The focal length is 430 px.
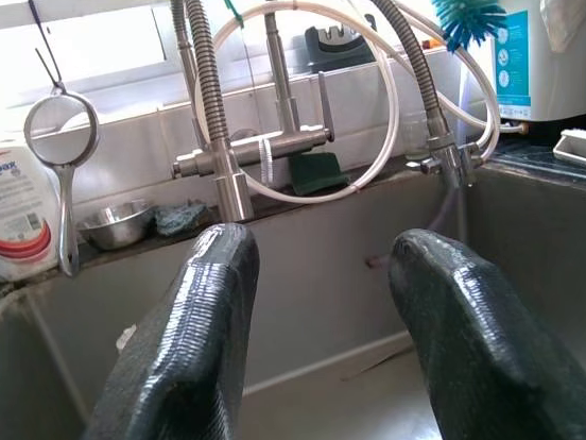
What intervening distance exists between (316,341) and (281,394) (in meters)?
0.080

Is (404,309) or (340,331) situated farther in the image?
(340,331)

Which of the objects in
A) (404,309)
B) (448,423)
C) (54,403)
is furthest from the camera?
(54,403)

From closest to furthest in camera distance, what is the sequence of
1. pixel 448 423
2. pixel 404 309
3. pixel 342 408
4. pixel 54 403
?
pixel 448 423
pixel 404 309
pixel 54 403
pixel 342 408

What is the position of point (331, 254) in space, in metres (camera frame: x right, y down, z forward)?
(0.048, 0.043, 0.534)

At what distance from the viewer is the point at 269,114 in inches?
20.21

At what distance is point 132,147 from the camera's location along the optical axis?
1.640 feet

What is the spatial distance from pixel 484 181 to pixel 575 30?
176 millimetres

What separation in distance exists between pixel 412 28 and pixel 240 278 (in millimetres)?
397

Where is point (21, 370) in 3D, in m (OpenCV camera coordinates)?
(-0.252, 0.139, 0.395)

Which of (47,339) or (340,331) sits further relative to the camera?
(340,331)

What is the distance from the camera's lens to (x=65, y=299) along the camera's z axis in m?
0.457

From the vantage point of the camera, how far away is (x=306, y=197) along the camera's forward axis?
48.2cm

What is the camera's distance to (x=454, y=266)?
7.4 cm

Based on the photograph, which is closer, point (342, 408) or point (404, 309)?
point (404, 309)

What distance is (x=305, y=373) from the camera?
57.3 centimetres

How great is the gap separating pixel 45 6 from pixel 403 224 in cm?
47.5

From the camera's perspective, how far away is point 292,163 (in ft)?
1.745

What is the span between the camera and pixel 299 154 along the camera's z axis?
54.0 centimetres

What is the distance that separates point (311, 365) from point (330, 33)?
0.442 metres

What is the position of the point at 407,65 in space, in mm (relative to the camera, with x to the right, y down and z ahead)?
(126, -171, 472)

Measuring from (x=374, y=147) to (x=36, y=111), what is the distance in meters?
0.402

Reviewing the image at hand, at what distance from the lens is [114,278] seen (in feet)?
1.531
